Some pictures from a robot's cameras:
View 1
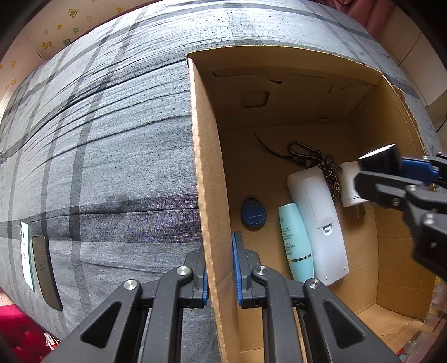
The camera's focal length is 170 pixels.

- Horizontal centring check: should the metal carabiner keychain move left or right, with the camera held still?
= left
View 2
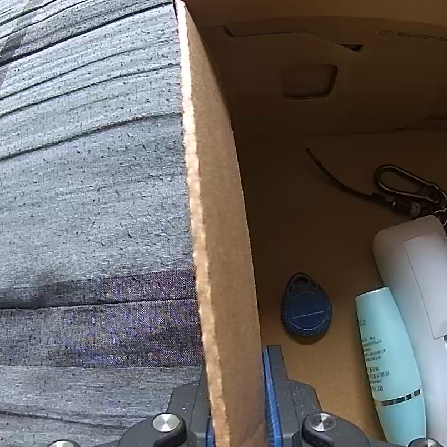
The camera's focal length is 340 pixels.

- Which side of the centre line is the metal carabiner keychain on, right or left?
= right
